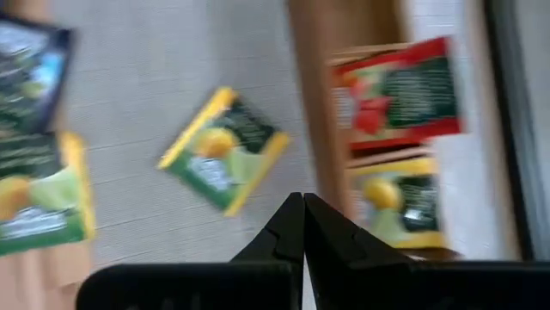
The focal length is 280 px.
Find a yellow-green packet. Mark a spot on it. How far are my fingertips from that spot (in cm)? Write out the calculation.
Where the fingertips would meet: pixel (306, 203), depth ≈ 10.9 cm
Yellow-green packet: pixel (223, 151), depth ≈ 21.6 cm
Forward = object depth - fingertip depth = 21.6 - 10.9 = 10.7 cm
Right of the fingertips ≈ -5.4 cm
Down from the fingertips ≈ -2.2 cm
Total distance = sqrt(forward^2 + right^2 + down^2) = sqrt(10.7^2 + (-5.4)^2 + (-2.2)^2) = 12.2 cm
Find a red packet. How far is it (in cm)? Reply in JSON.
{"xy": [397, 90], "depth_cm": 19.6}
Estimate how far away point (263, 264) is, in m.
0.035
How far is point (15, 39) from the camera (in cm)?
18.3
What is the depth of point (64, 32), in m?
0.192
